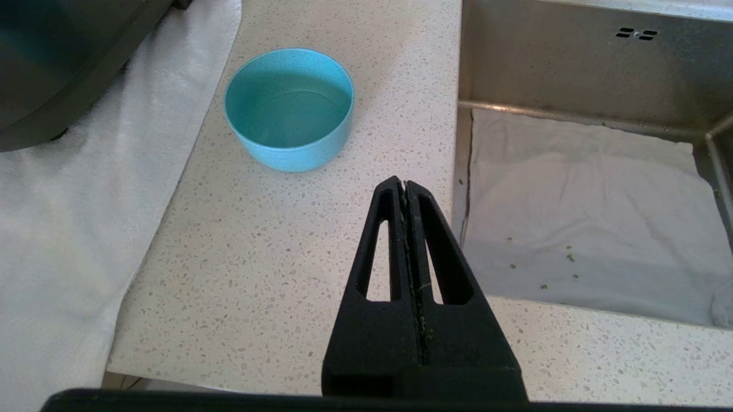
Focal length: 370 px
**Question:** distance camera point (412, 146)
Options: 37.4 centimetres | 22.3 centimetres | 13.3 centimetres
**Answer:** 37.4 centimetres

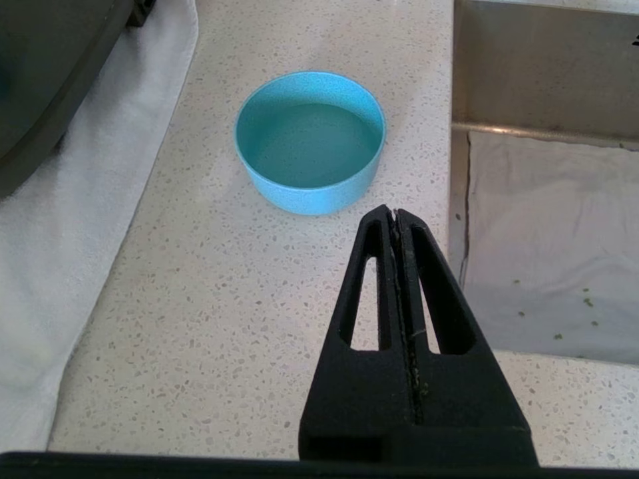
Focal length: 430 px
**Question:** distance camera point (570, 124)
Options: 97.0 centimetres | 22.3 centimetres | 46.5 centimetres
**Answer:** 46.5 centimetres

